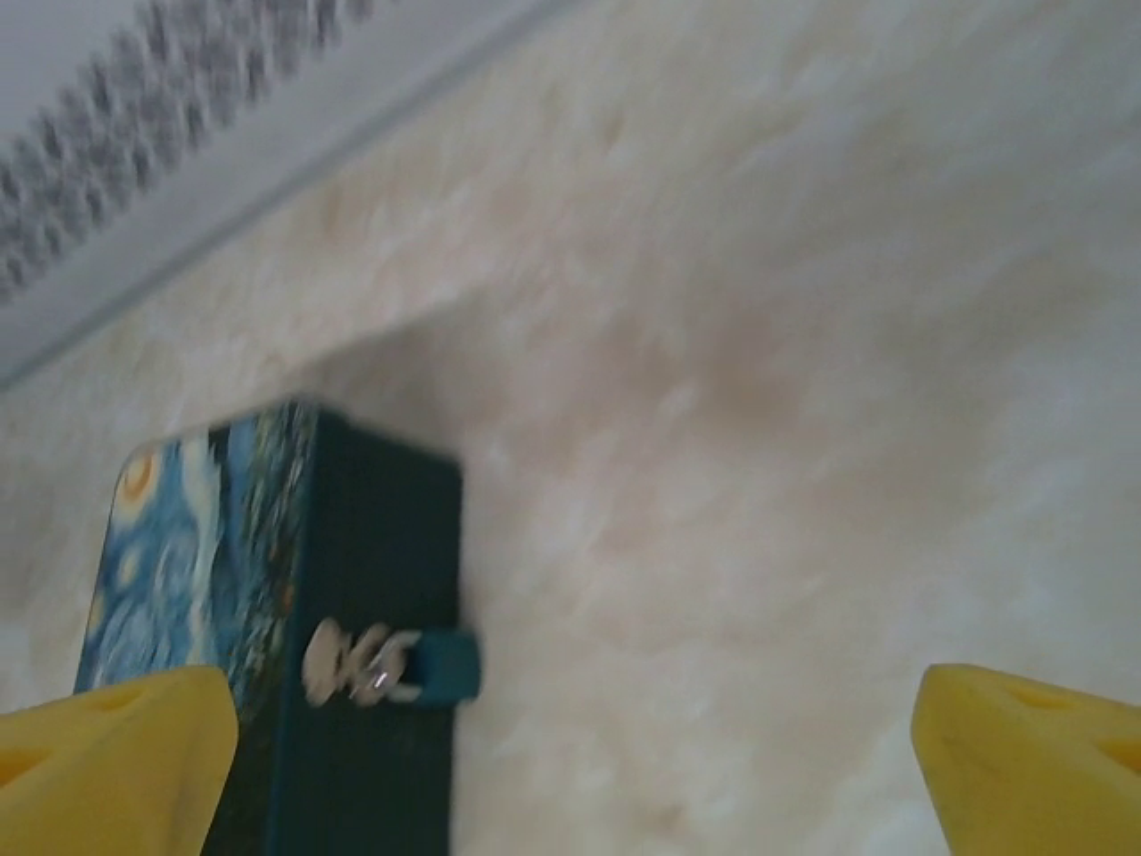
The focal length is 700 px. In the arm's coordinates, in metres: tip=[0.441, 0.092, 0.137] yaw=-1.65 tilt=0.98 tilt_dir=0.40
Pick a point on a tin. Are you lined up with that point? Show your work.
Tin: at (197, 535)
Going straight down, the gripper lands at: (830, 703)
Error right in the picture ≈ -0.190 m
Error up in the picture ≈ 0.058 m
Picture right, in the arm's axes = (cos(yaw), sin(yaw)) = (cos(-1.65), sin(-1.65)) = (-0.079, -0.997)
Picture up, in the arm's axes = (-sin(yaw), cos(yaw)) = (0.997, -0.079)
Move = error right × picture right + error up × picture up = -0.190 × (-0.079, -0.997) + 0.058 × (0.997, -0.079) = (0.073, 0.185) m
New position = tip + move = (0.441, 0.092) + (0.073, 0.185) = (0.514, 0.277) m
Length of the move = √(0.073² + 0.185²) = 0.199 m
Lined up (within 0.02 m)? 0.199 ≥ 0.02, so no
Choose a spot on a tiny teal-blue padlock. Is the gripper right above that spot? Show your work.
Tiny teal-blue padlock: at (446, 664)
Going straight down, the gripper lands at: (830, 703)
Error right in the picture ≈ -0.124 m
Error up in the picture ≈ 0.015 m
Picture right, in the arm's axes = (cos(yaw), sin(yaw)) = (cos(-1.65), sin(-1.65)) = (-0.079, -0.997)
Picture up, in the arm's axes = (-sin(yaw), cos(yaw)) = (0.997, -0.079)
Move = error right × picture right + error up × picture up = -0.124 × (-0.079, -0.997) + 0.015 × (0.997, -0.079) = (0.025, 0.122) m
New position = tip + move = (0.441, 0.092) + (0.025, 0.122) = (0.466, 0.214) m
Length of the move = √(0.025² + 0.122²) = 0.125 m
Lined up (within 0.02 m)? 0.125 ≥ 0.02, so no
